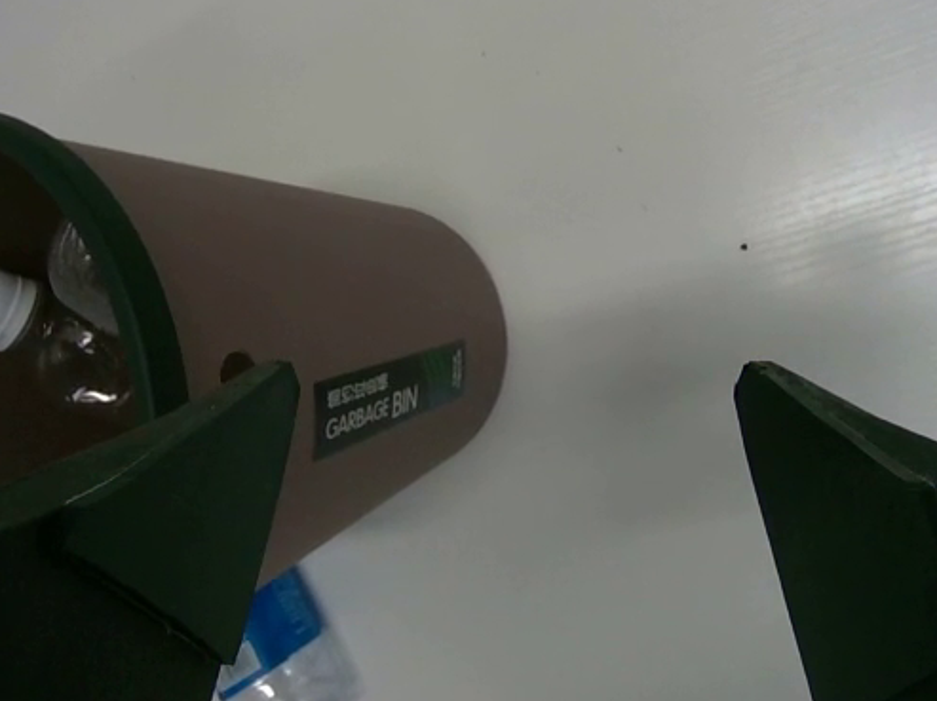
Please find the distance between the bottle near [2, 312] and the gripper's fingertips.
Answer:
~25.0 centimeters
